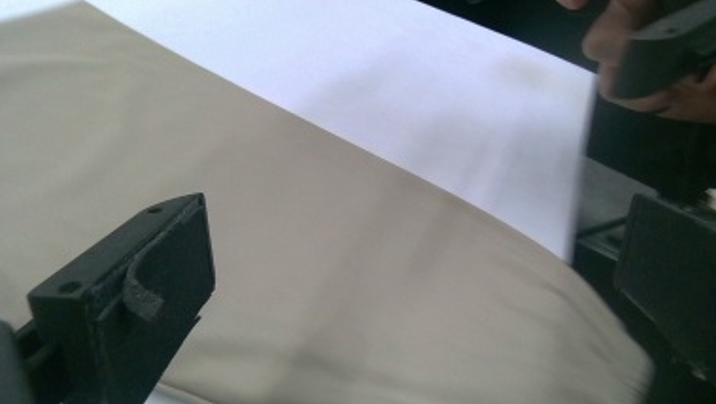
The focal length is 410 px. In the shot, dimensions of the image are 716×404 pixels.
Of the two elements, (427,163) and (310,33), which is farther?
(310,33)

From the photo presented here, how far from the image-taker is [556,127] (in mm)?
351

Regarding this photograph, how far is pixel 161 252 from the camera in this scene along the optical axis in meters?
0.07

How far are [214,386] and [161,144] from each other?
143mm

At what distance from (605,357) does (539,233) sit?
81mm

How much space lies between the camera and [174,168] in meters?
0.23

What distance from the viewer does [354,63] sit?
354mm

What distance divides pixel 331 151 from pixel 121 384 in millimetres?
214

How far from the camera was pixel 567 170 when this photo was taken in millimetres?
310

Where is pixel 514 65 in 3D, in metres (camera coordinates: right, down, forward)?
(0.162, -0.141, 0.417)

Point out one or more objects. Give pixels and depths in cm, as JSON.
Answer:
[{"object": "cloth", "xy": [301, 257], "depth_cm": 20.5}]

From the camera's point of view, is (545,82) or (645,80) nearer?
(645,80)

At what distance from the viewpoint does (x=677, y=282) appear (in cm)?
7.4

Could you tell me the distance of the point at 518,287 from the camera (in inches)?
8.81

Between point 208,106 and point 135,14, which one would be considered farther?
point 135,14

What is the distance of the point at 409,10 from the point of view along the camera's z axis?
45.5 cm

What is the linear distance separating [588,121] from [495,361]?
0.28 meters

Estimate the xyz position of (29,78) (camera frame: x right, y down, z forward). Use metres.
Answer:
(-0.199, -0.075, 0.252)
